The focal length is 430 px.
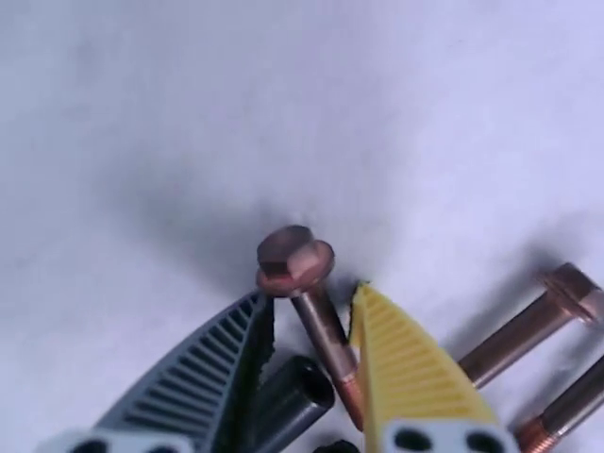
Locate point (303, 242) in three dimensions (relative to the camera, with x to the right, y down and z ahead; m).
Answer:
(0.000, 0.003, 0.106)

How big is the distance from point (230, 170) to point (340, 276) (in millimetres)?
43

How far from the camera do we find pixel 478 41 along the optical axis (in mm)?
101

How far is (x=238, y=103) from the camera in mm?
102

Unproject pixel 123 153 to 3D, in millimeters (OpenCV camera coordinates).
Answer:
(-44, -18, 105)

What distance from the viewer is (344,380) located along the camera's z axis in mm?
120

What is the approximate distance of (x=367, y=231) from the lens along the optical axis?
0.117 m

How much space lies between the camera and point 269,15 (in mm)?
96

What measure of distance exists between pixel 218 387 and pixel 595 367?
118 mm

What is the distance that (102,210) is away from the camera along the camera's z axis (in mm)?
110

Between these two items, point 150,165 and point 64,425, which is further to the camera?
point 64,425

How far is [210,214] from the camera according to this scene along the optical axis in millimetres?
112

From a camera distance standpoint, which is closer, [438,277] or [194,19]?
[194,19]

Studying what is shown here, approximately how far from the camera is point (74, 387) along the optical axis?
13.0 centimetres

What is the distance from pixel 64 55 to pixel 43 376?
0.092m

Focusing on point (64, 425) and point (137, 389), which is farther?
point (64, 425)

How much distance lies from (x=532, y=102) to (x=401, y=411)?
81mm

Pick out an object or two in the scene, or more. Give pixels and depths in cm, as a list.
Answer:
- black sleeve [293, 397]: 12.1 cm
- copper bolt [316, 312]: 11.2 cm
